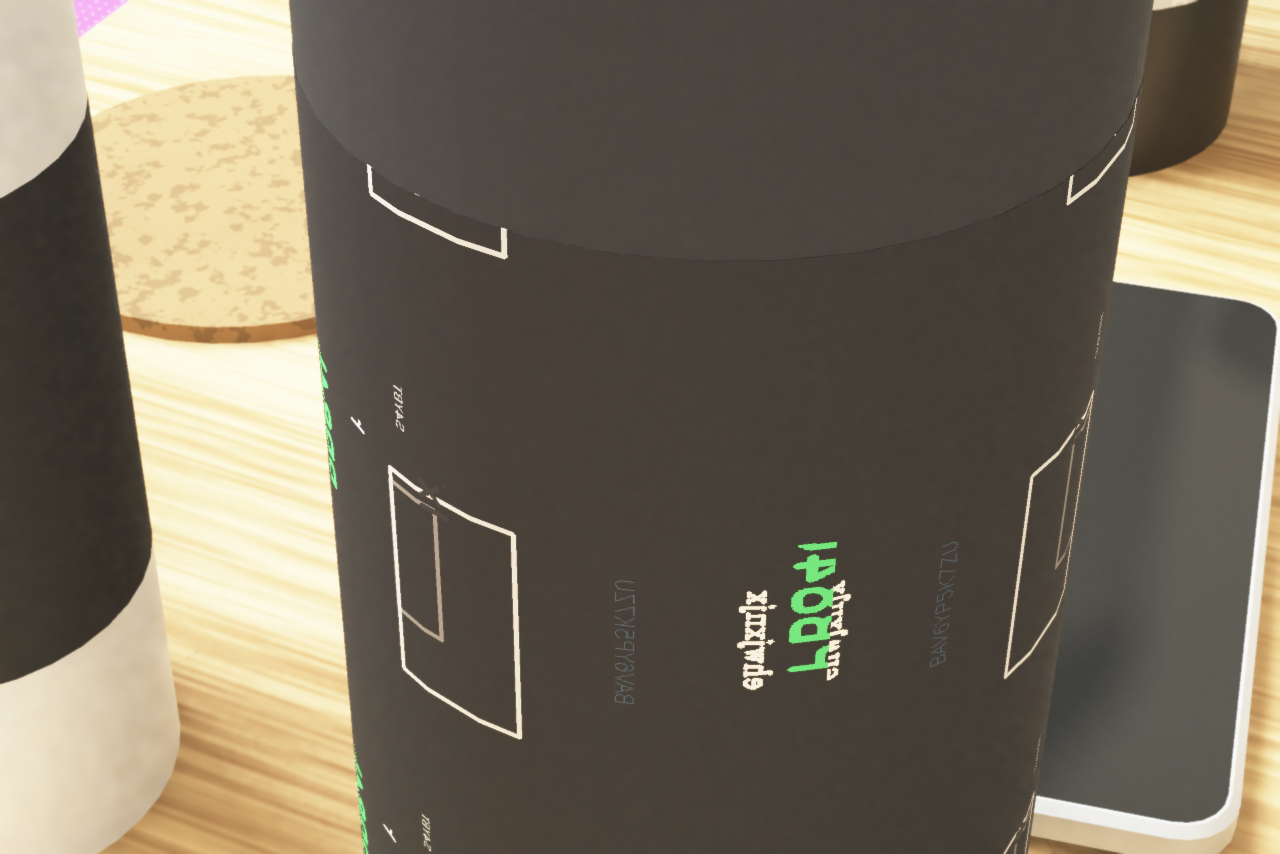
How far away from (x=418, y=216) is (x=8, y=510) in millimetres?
119

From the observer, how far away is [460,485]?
0.818 ft

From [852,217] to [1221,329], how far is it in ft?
0.869

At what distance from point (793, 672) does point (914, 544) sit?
0.019 meters

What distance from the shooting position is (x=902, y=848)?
10.96 inches

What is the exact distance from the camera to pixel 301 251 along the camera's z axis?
0.497 meters

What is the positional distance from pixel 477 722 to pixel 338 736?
12.9cm

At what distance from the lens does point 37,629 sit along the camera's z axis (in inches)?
13.50

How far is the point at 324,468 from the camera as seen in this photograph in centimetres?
44.8

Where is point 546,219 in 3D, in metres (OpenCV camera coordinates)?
(-0.008, -0.019, 0.224)

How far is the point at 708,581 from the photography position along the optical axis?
0.246 meters

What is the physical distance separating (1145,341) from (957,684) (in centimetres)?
21.4

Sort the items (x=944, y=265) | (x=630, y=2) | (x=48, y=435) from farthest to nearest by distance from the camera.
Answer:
(x=48, y=435) > (x=944, y=265) > (x=630, y=2)

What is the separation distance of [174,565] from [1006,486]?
21.0 cm

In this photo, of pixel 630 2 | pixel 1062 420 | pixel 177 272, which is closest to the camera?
pixel 630 2

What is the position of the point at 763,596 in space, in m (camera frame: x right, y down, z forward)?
(0.012, 0.017, 0.248)

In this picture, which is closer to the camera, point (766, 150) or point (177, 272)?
point (766, 150)

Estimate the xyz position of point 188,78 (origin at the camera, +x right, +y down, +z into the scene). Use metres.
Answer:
(-0.102, -0.079, 0.560)

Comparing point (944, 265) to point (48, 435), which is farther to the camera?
point (48, 435)

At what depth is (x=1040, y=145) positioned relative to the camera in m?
0.228

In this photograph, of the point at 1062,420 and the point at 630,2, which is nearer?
the point at 630,2

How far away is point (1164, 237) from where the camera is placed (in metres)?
0.511

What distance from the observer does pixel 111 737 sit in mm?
365
